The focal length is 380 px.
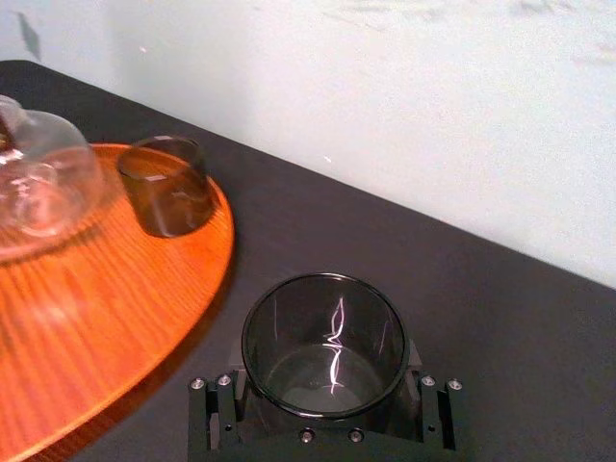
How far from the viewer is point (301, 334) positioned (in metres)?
0.197

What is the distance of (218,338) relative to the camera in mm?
252

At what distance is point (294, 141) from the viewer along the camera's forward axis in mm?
424

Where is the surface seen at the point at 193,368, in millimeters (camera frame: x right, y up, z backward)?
(-72, -82, -234)

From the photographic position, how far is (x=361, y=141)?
14.71 inches

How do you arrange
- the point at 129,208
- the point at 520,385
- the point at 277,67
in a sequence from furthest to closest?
the point at 277,67, the point at 129,208, the point at 520,385

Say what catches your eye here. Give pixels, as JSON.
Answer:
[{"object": "glass", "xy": [322, 341]}]

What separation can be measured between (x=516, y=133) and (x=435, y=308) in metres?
0.148

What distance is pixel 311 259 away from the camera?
31.2 centimetres

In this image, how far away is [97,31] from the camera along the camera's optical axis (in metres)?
0.541

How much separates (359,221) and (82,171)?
0.238 meters

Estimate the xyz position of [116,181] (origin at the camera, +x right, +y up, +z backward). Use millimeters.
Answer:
(-198, 57, -387)

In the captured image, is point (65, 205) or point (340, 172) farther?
point (340, 172)

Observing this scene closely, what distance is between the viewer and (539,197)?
30.2 centimetres

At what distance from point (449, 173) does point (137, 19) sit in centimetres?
43.1

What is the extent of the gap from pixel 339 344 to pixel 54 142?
0.269 m

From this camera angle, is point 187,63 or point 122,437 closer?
point 122,437

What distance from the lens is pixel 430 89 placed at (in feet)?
1.013
